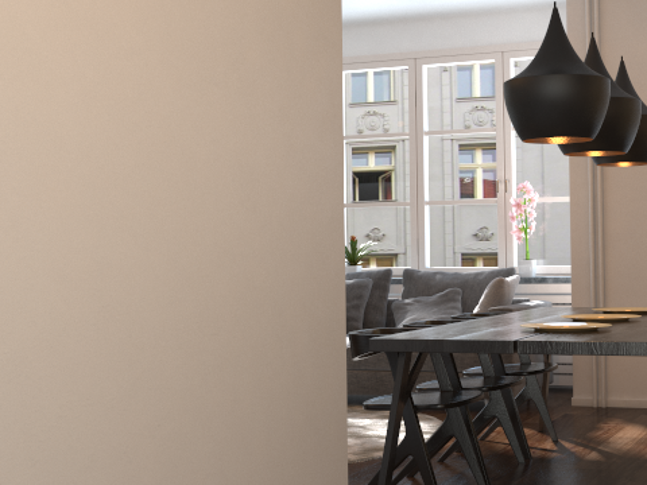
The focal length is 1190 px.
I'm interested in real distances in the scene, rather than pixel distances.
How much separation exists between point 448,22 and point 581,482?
15.5 ft

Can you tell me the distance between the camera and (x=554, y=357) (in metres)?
8.24

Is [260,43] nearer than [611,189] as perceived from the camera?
Yes

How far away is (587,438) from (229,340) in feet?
14.4

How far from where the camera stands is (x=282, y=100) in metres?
2.40

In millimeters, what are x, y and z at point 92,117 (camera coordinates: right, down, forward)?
(-348, -189, 1823)

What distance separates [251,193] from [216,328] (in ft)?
0.93

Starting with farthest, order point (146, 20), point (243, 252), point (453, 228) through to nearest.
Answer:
point (453, 228)
point (243, 252)
point (146, 20)

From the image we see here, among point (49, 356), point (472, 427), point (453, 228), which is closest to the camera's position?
point (49, 356)

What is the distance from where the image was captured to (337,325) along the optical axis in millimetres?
2632

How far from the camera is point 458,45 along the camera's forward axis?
350 inches

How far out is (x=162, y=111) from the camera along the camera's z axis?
6.56 ft

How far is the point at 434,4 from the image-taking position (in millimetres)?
8565

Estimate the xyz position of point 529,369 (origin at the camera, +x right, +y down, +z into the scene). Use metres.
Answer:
(1.00, 0.62, 5.78)

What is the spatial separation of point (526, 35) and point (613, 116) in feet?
12.5

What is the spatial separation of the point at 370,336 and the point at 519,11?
4.71 metres

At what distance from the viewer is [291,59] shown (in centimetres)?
245

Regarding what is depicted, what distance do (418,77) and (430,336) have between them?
4935 millimetres

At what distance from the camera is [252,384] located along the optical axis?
2.27 meters

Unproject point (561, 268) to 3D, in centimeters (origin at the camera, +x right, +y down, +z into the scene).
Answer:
(172, 19, 854)

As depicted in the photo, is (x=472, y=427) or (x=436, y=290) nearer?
(x=472, y=427)

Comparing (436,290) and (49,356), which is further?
(436,290)

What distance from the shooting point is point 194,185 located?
82.3 inches
